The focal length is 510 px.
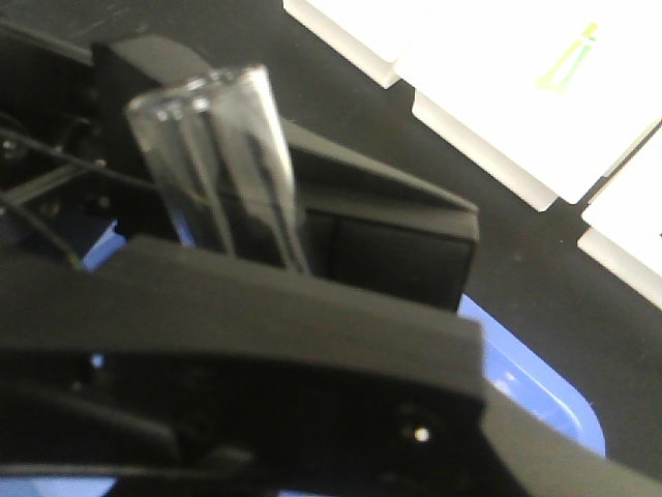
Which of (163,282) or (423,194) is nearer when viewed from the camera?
(163,282)

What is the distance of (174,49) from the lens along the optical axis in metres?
0.118

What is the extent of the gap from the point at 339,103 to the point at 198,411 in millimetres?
398

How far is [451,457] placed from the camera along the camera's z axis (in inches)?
2.51

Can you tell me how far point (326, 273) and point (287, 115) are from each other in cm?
33.8

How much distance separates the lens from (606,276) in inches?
15.00

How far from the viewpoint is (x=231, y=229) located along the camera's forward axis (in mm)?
98

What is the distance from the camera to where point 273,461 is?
2.63 inches

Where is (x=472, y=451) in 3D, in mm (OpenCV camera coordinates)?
(18, 27, 64)

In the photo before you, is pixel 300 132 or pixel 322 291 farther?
pixel 300 132

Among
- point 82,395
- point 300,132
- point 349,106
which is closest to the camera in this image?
point 82,395

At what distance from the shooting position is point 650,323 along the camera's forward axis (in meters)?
0.367

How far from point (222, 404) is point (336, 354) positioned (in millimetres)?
15

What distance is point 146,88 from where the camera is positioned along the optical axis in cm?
10.4

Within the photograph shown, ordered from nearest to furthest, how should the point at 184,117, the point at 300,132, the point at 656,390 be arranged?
the point at 184,117 → the point at 300,132 → the point at 656,390

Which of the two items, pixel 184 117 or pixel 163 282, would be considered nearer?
pixel 163 282

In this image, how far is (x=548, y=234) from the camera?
1.282 feet

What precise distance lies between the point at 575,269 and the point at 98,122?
357mm

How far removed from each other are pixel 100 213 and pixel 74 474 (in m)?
0.072

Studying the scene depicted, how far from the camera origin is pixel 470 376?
2.37 inches

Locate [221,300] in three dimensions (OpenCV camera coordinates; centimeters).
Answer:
(-1.3, 0.8, 6.3)

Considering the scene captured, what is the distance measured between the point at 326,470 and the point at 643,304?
381mm

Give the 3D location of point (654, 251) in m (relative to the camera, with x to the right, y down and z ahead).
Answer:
(0.202, 0.011, 0.320)
